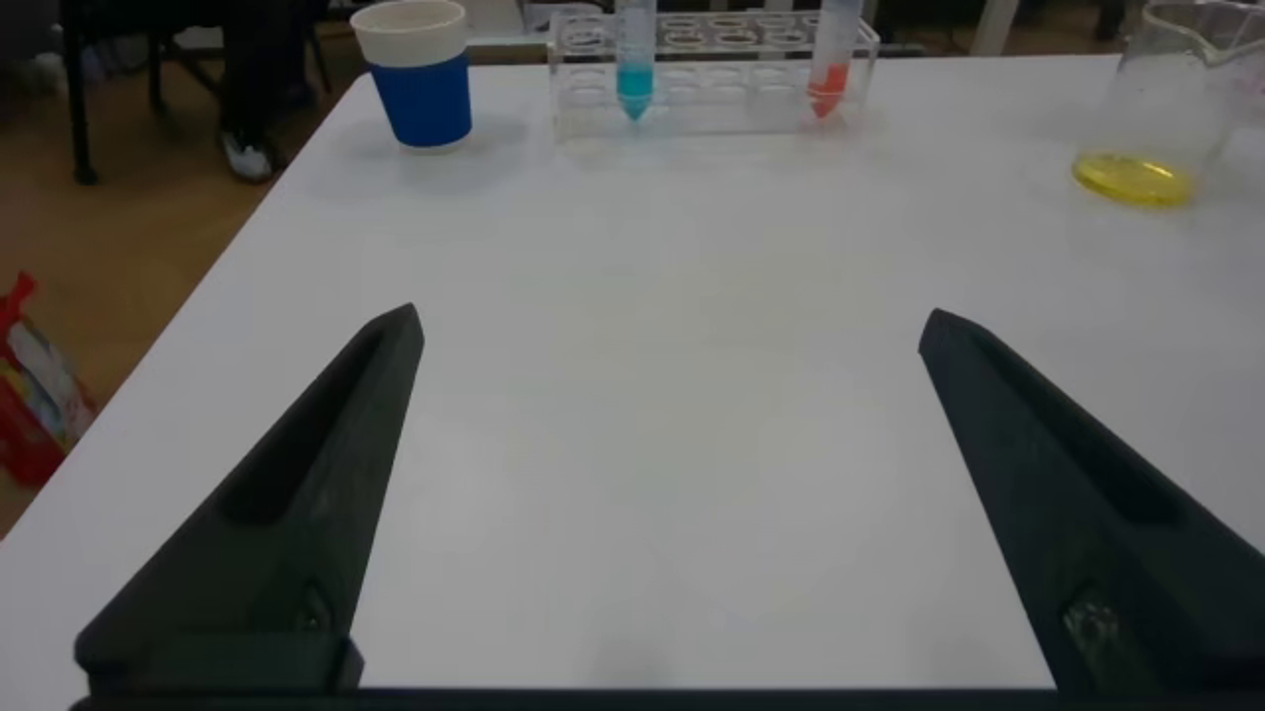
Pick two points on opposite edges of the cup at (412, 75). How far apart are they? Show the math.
Physical size ≈ 6.3 cm
Endpoints: (373, 78), (466, 73)
Size in pixels = √((466 - 373)² + (78 - 73)²) = 93 px
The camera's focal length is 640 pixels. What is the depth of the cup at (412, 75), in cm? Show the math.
Depth = focal length × physical size / size in pixels = 640 × 6.3 / 93 = 43.4 cm
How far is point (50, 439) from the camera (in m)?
1.060
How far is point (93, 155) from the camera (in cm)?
207.6
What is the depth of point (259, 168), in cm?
191.0
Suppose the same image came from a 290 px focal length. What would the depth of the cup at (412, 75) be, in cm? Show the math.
Depth = focal length × physical size / size in pixels = 290 × 6.3 / 93 = 19.6 cm
